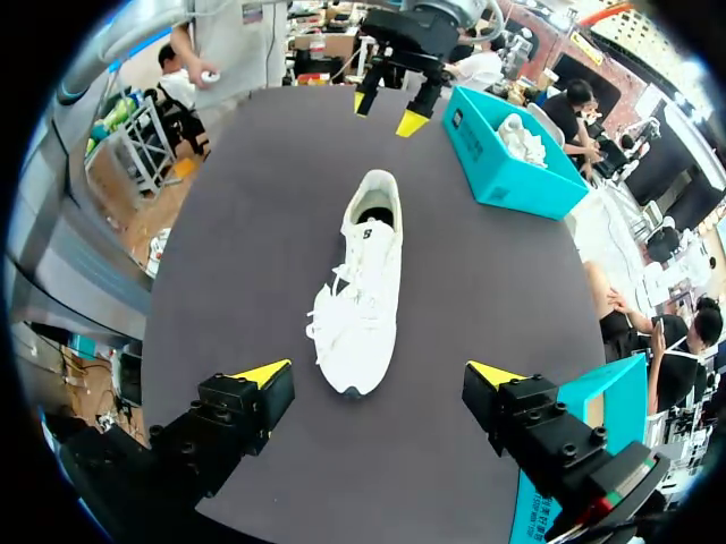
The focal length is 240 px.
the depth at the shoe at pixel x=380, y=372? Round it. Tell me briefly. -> It's 26 cm away.
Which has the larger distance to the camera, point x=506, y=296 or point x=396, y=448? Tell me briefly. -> Probably point x=506, y=296.
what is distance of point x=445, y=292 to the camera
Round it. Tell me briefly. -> Close to 37 cm.
